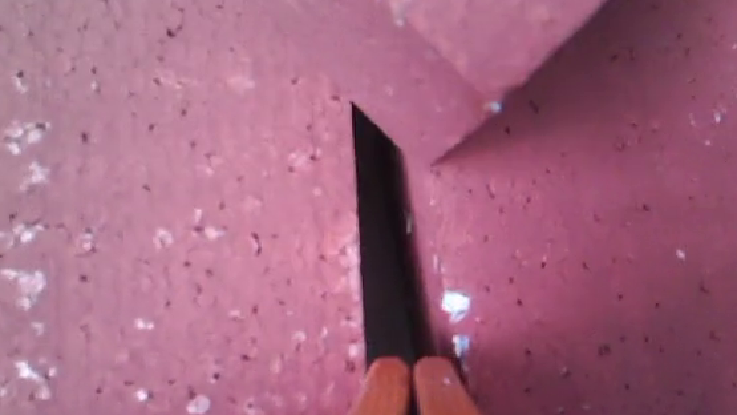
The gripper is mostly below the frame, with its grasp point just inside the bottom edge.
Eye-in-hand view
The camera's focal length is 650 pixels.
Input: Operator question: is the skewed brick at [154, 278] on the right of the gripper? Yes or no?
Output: no
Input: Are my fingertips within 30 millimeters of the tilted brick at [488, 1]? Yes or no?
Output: no
